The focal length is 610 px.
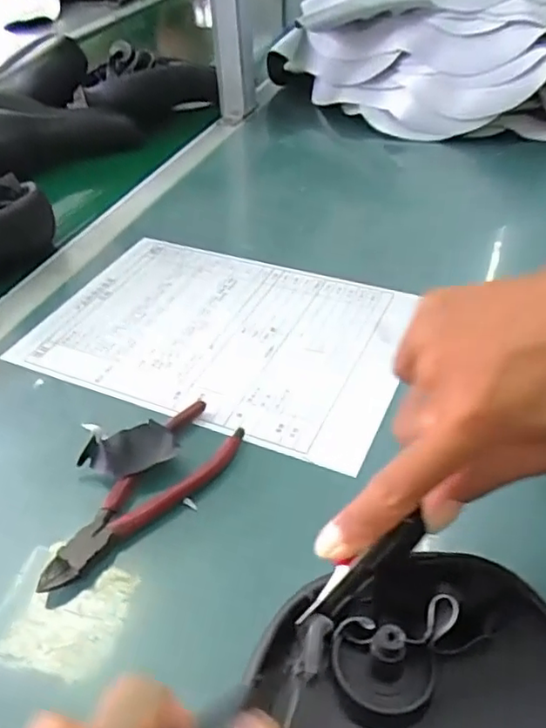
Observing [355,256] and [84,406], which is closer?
[84,406]

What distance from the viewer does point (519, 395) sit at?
0.671ft

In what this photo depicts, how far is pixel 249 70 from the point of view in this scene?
89.2cm

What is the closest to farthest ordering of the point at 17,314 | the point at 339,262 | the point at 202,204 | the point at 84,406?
the point at 84,406 → the point at 17,314 → the point at 202,204 → the point at 339,262

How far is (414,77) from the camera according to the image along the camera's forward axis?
787 mm

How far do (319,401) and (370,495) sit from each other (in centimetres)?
20.5

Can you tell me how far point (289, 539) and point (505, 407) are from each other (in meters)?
0.181

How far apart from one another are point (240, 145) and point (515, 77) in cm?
34.0

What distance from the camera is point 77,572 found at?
0.318 meters

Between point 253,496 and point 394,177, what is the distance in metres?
0.585

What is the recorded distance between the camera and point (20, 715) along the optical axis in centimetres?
26.9

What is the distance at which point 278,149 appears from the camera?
848 mm

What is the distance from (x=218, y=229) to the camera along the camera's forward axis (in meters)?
0.746

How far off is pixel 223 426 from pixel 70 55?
0.709m

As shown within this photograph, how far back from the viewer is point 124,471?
0.365 metres

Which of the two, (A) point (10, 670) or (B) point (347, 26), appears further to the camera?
(B) point (347, 26)

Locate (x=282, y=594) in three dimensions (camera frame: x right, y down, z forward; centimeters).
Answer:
(0.5, 12.5, 32.5)

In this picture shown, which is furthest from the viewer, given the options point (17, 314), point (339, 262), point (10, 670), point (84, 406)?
point (339, 262)

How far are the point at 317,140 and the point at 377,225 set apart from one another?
0.606 feet

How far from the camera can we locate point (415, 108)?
79.2cm

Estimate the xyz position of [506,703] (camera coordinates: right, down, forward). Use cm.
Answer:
(8.9, 12.9, 23.0)

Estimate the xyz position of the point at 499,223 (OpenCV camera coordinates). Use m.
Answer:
(0.294, -0.183, 0.814)

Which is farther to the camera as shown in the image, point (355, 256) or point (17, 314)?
point (355, 256)
